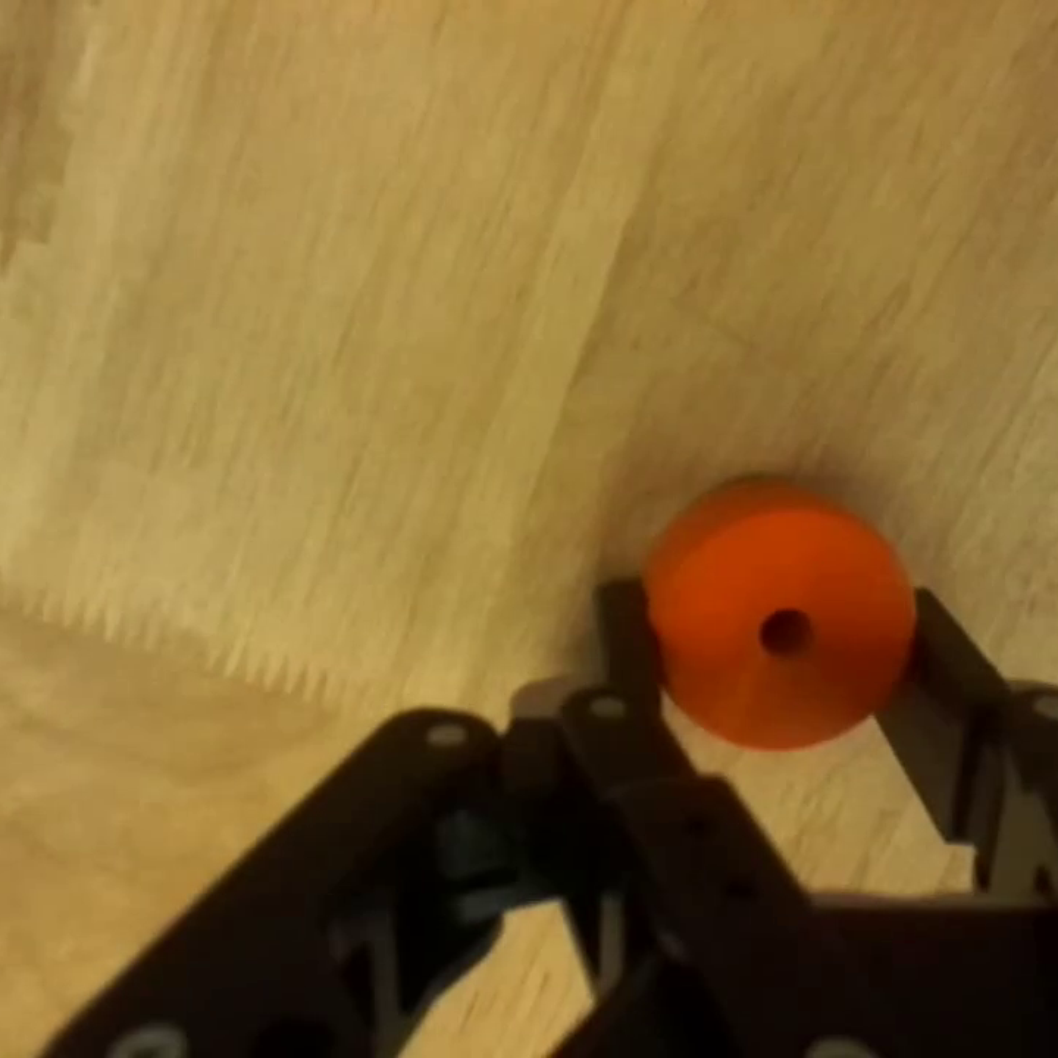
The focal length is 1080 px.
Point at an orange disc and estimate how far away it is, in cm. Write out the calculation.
Location: (748, 566)
Edges: (753, 476), (812, 745)
Apparent size = √((812 - 753)² + (745 - 476)²) = 275 px
Physical size ≈ 4.0 cm
Distance from the camera = focal length × physical size / apparent size = 1080 × 4.0 / 275 = 15.7 cm
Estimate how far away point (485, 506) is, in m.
0.165
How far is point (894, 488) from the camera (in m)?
0.167
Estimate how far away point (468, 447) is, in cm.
16.3
